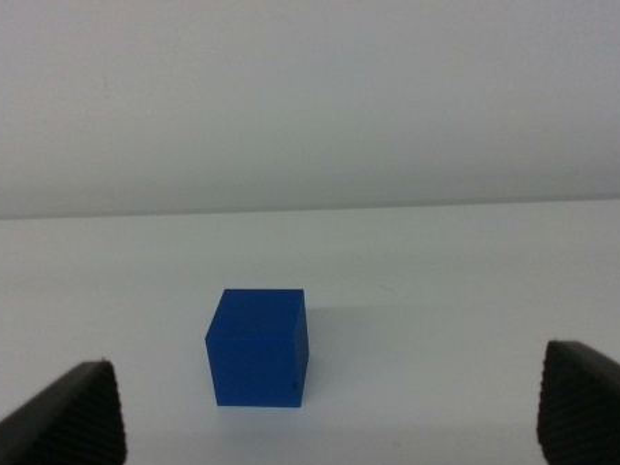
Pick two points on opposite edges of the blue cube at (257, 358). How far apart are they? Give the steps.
Actual size ≈ 6.8 cm
Opposite edges: (257, 290), (257, 406)
Size in the image = 406 - 290 = 116 px
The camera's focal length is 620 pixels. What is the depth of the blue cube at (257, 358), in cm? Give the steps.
Distance from the camera = focal length · actual size / size in the image = 620 · 6.8 / 116 = 36.3 cm
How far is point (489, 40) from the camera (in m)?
0.572
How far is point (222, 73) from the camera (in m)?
0.594
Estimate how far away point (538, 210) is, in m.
0.573
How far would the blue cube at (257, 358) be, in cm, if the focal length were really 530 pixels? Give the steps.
Distance from the camera = focal length · actual size / size in the image = 530 · 6.8 / 116 = 31.1 cm
